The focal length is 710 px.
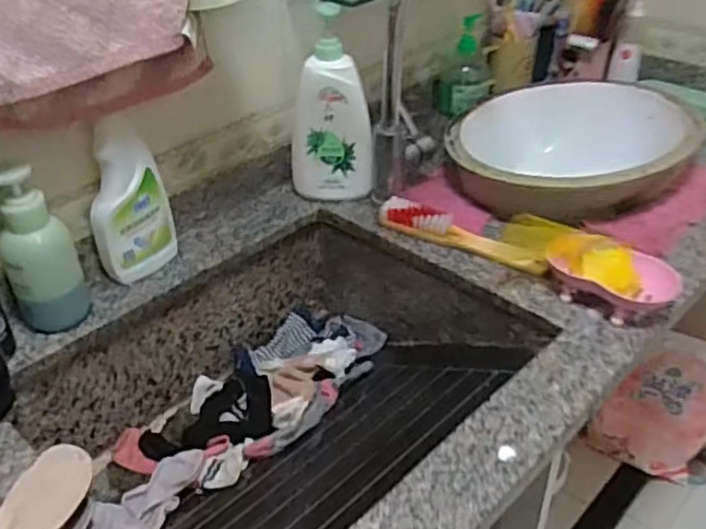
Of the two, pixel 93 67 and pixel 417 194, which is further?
pixel 417 194

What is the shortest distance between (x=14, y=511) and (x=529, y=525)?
2.708ft

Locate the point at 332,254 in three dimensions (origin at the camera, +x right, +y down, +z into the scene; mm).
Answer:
(-31, -14, 1069)

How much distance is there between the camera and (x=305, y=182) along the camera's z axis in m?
1.03

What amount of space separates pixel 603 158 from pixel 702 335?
1.623ft

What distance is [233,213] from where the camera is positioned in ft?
3.35

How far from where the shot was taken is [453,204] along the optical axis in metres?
0.99

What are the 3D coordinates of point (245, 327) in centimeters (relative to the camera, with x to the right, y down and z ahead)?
(-15.6, 9.2, 103.3)

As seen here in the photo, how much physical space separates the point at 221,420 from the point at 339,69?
48.8 centimetres

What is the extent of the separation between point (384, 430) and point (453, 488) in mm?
181

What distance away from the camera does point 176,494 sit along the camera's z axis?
82.6 cm

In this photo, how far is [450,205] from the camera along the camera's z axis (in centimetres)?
99.3

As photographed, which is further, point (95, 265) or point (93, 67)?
point (95, 265)

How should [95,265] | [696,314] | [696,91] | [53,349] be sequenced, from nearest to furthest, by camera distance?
[53,349] → [95,265] → [696,91] → [696,314]

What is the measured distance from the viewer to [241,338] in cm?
103.3

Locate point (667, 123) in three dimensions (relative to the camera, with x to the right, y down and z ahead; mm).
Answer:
(496, -223, 1137)

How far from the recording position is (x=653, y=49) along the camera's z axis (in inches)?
50.48

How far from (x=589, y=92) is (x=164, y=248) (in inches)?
27.87

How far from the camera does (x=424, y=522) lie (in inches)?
23.80

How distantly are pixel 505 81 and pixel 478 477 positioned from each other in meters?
0.86

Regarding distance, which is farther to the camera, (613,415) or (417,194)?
(613,415)

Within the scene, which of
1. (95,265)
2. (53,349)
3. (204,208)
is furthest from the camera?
(204,208)

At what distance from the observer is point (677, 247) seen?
919mm
